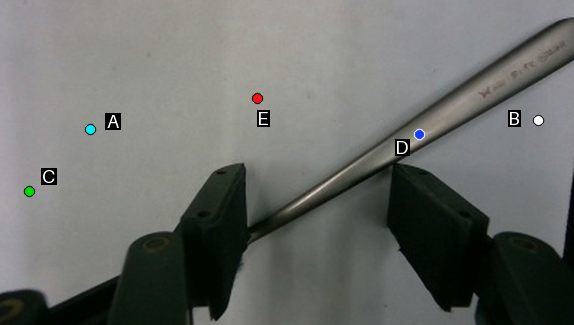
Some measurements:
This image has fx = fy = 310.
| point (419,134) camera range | 0.102 m. |
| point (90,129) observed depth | 0.111 m. |
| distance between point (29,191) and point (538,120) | 0.178 m. |
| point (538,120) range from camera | 0.100 m. |
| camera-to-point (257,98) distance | 0.106 m. |
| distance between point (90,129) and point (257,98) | 0.060 m. |
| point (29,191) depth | 0.115 m. |
